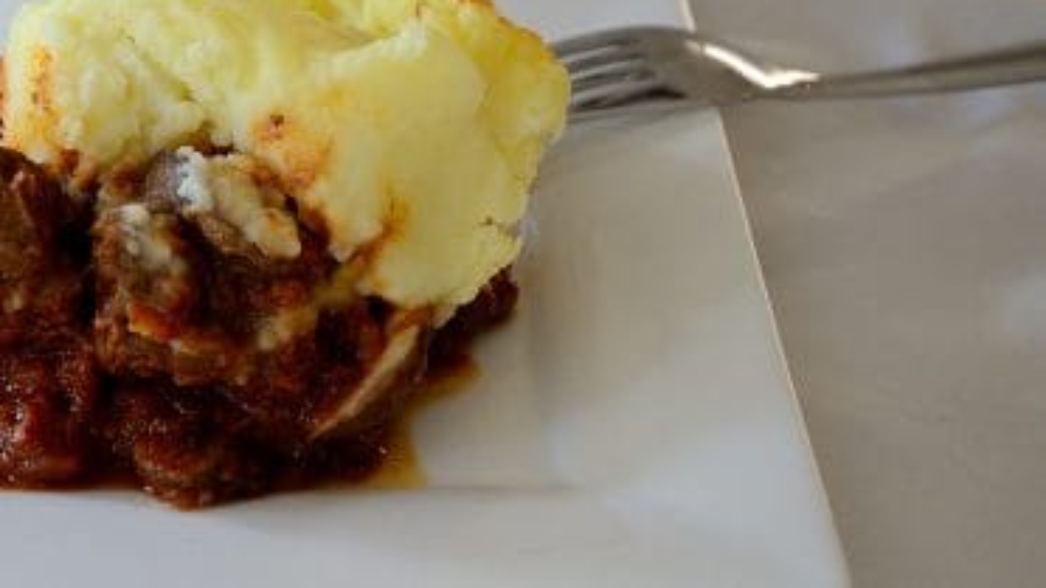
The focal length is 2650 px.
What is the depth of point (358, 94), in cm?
45.6
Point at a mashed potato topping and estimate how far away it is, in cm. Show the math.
Position in the image: (296, 91)
Edges: (26, 7), (532, 164)
Apparent span = sqrt((532 - 26)^2 + (164 - 7)^2) = 530 px
Actual span: about 9.3 cm
Distance from the camera = focal length * actual span / apparent span = 2650 * 9.3 / 530 = 46.5 cm
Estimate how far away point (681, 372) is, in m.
0.48
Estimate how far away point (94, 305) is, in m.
0.46
